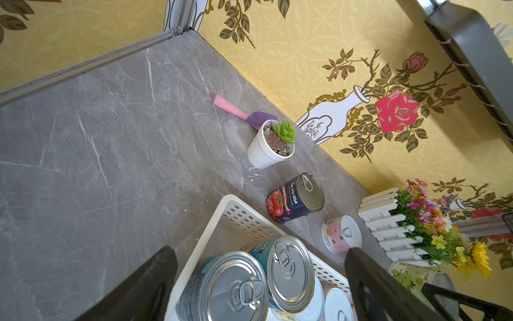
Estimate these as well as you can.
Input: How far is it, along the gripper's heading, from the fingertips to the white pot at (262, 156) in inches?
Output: 11.5
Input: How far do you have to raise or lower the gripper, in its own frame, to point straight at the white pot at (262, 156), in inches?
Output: down 3.7
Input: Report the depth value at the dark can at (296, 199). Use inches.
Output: 13.2
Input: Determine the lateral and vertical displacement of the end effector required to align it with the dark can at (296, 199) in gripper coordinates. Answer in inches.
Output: right 2.9, then down 5.2
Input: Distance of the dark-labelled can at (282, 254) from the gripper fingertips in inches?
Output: 7.1
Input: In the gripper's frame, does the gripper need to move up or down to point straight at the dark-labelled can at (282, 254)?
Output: down
